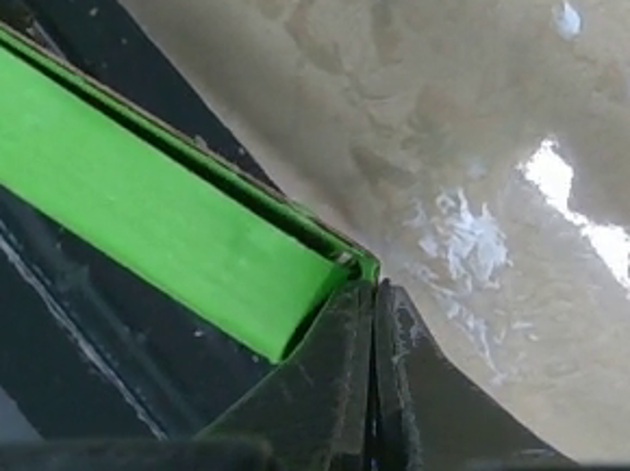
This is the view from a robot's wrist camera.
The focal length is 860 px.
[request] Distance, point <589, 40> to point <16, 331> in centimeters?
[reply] 24.4 cm
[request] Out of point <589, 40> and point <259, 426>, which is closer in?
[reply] Point <259, 426>
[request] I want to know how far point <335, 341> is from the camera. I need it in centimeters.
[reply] 11.0 cm
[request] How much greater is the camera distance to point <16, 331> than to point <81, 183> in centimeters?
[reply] 19.2 cm
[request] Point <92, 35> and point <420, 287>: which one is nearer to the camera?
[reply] Point <420, 287>
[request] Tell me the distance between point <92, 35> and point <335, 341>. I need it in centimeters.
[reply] 25.3 cm
